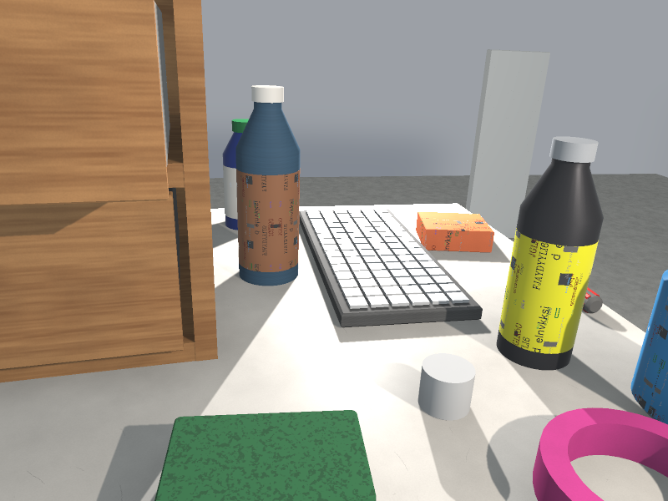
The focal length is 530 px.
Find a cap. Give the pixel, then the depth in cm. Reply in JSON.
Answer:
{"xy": [446, 386], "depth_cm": 34.4}

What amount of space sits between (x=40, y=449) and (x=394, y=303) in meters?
0.285

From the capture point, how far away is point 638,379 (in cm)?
37.2

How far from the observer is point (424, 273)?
0.537 metres

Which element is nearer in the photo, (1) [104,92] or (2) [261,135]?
(1) [104,92]

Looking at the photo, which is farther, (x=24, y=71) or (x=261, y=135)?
(x=261, y=135)

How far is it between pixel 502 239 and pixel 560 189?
0.327 metres

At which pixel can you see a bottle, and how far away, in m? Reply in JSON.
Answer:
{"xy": [268, 193], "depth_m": 0.500}

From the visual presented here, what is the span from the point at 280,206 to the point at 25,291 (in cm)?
23.2

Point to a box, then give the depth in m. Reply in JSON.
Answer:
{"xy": [454, 232], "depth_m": 0.637}

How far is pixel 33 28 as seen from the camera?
22.6 cm

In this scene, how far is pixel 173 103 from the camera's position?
0.559 meters

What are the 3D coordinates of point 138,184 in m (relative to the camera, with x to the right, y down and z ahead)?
(-0.096, -0.032, 0.260)

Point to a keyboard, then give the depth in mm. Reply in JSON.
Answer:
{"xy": [381, 270], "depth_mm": 539}

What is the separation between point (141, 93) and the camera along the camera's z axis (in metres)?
0.246

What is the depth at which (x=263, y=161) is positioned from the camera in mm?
489

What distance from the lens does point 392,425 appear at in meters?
0.347

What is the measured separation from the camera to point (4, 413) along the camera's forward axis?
34.3cm

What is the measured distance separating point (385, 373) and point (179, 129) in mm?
276

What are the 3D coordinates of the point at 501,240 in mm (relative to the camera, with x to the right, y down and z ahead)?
(217, -14, 691)

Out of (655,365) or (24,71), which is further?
(655,365)
